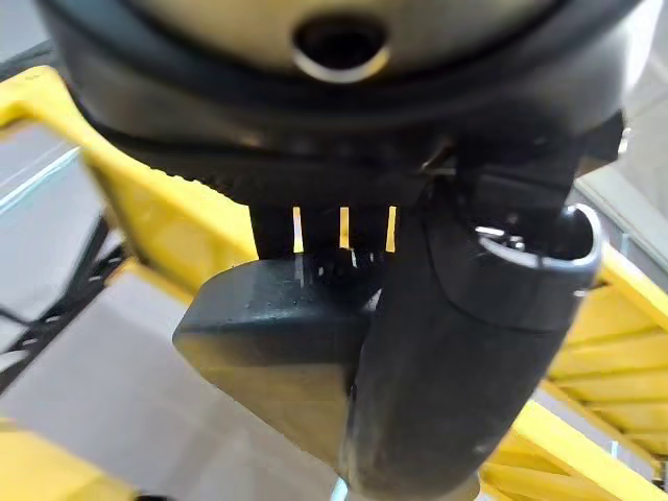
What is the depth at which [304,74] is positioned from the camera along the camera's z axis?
48 mm

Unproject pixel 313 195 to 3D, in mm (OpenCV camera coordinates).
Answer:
(-8, -15, 68)

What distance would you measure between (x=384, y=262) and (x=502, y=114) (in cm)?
5.1

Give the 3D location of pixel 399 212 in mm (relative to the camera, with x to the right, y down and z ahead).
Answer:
(11, -11, 70)

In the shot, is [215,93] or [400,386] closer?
[215,93]

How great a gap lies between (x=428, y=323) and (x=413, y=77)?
45mm

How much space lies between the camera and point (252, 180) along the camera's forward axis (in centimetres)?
6.3

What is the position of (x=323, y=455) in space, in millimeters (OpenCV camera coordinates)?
(-9, 67, 110)

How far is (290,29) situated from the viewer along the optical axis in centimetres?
4.3

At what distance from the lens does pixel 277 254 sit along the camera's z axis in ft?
0.389

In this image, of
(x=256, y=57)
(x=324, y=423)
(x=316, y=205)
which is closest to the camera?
(x=256, y=57)

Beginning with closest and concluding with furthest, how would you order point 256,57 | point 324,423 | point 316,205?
point 256,57, point 316,205, point 324,423

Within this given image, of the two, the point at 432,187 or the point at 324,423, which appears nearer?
the point at 432,187

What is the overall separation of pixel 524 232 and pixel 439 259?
0.016m

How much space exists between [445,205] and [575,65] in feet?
0.090

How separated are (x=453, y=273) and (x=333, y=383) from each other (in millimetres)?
53

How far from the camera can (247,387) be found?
0.101 meters

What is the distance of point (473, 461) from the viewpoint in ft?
0.263

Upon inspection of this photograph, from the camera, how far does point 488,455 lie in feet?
0.259

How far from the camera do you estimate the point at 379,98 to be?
0.164ft

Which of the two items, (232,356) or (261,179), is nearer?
(261,179)

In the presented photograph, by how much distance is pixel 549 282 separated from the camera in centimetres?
5.6
